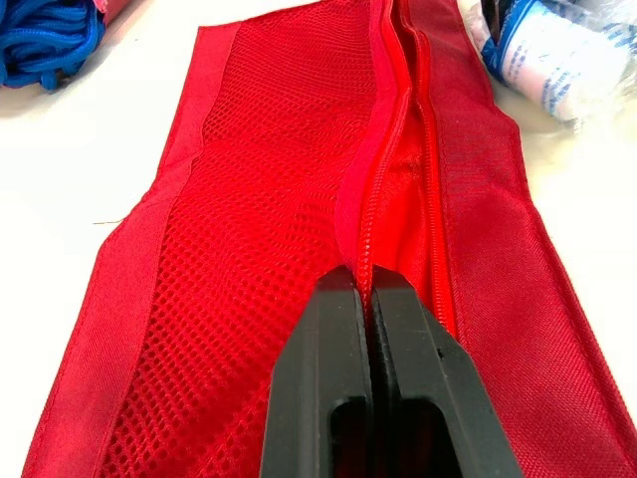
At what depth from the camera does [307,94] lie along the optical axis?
186 mm

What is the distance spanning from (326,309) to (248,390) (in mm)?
48

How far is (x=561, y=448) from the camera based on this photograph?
0.299 ft

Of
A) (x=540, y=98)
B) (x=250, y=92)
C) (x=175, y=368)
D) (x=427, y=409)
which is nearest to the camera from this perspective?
(x=427, y=409)

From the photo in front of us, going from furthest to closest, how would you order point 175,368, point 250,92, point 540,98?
point 250,92, point 540,98, point 175,368

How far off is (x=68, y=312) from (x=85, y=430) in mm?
66

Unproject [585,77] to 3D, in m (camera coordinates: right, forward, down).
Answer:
(0.099, 0.144, -0.061)

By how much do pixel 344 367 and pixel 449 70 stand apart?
0.518 feet

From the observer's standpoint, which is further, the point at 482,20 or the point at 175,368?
the point at 482,20

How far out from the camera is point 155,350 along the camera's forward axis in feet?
0.397

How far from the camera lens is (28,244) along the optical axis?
7.87 inches

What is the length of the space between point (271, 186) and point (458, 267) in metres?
0.076

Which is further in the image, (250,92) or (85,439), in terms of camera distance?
(250,92)

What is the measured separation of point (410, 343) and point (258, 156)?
0.125m

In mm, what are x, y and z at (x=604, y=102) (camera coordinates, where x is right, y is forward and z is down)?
(115, 156, -56)

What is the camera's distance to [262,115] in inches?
7.39

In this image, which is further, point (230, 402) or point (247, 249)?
point (247, 249)

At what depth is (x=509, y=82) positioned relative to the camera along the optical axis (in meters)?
0.169

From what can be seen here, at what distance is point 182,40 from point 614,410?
1.124ft

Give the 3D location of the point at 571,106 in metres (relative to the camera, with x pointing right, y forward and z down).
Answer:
(0.097, 0.150, -0.053)

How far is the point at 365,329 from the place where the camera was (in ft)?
0.247

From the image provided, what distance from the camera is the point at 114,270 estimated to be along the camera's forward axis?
15.1cm

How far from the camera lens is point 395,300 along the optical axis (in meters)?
0.073
